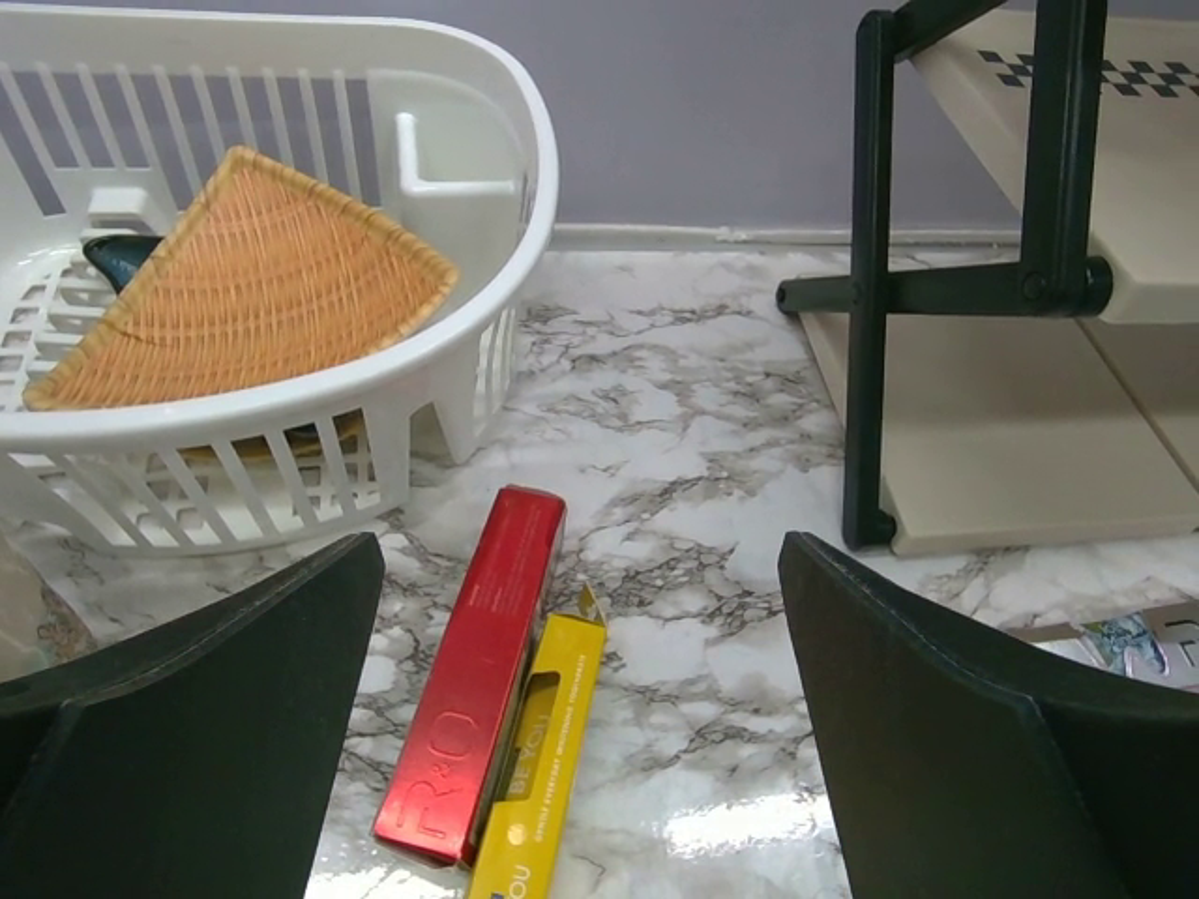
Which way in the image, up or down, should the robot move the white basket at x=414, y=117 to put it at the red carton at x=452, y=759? Down.
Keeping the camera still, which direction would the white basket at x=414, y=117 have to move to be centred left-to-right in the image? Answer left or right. Right.
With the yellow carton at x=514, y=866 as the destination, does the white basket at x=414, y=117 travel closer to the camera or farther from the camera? Closer.
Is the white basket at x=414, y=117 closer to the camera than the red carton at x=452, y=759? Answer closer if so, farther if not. Farther.
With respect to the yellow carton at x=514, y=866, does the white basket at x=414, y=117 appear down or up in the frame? Up.
